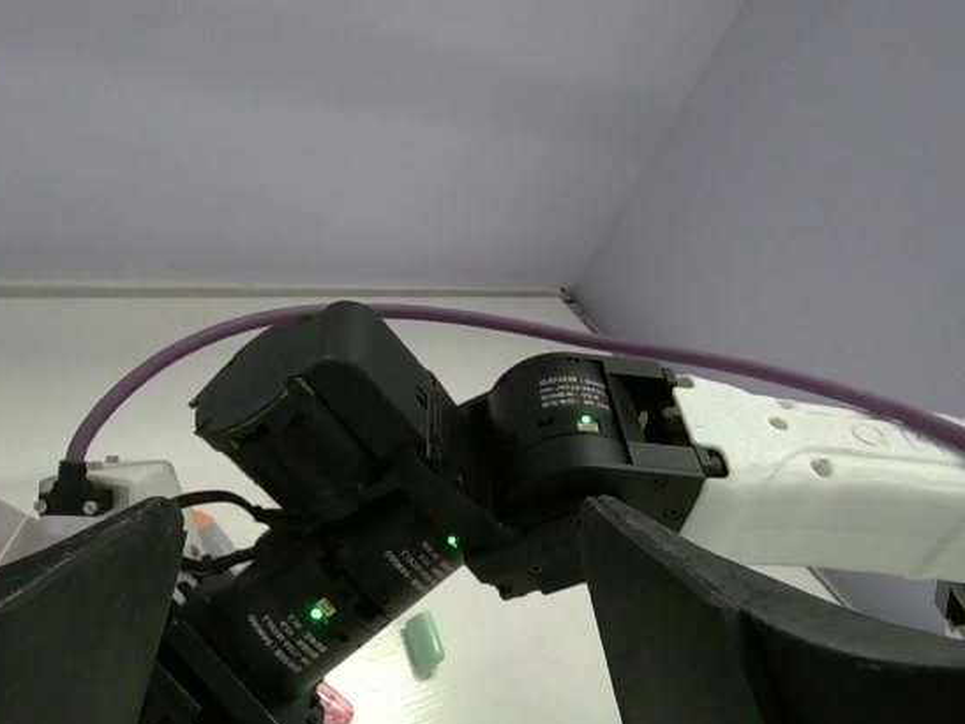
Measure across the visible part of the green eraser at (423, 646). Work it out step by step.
Real span ≈ 4.4 cm
Endpoints: (413, 617), (433, 672)
Span in the image = sqrt((433 - 413)^2 + (672 - 617)^2) = 59 px
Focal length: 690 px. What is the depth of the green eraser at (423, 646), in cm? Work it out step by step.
Depth = focal length * real span / span in the image = 690 * 4.4 / 59 = 51.5 cm
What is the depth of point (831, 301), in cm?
80.1
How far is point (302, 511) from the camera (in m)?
0.24
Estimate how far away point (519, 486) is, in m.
0.23
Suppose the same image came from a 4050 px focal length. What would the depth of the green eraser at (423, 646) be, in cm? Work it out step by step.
Depth = focal length * real span / span in the image = 4050 * 4.4 / 59 = 302.0 cm
